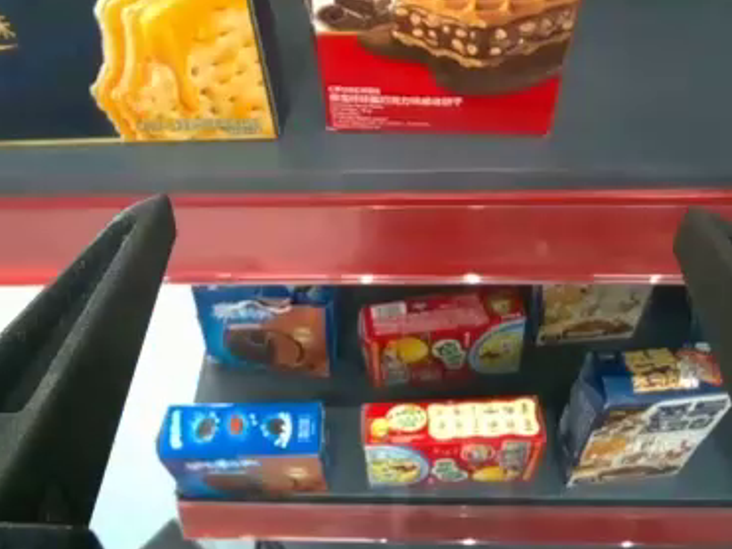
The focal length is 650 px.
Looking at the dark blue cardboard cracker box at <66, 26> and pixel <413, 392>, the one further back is pixel <413, 392>.
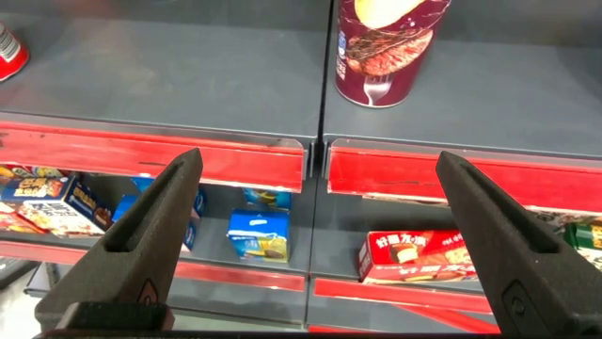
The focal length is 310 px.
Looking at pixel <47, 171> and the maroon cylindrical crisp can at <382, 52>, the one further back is pixel <47, 171>.
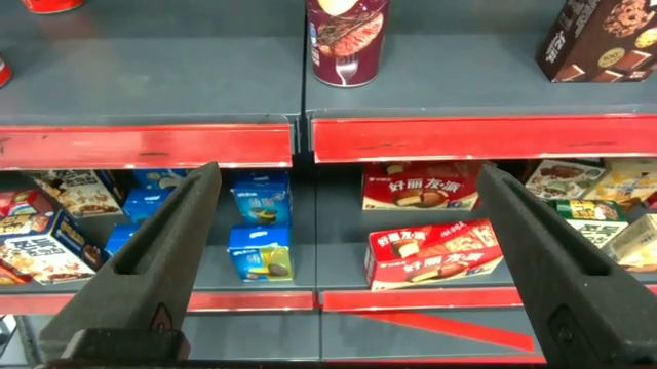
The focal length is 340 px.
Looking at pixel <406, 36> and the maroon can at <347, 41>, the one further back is pixel <406, 36>.
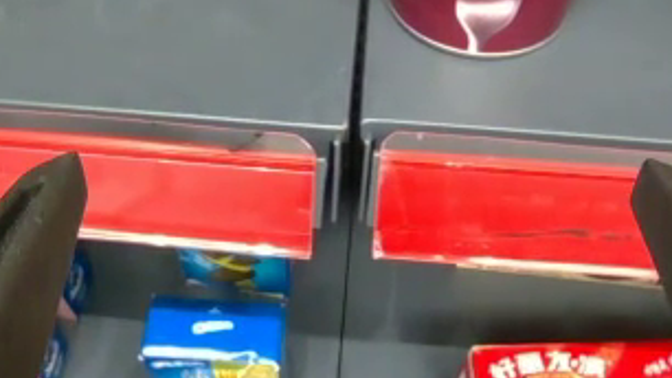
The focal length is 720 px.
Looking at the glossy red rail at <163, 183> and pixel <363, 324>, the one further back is pixel <363, 324>.
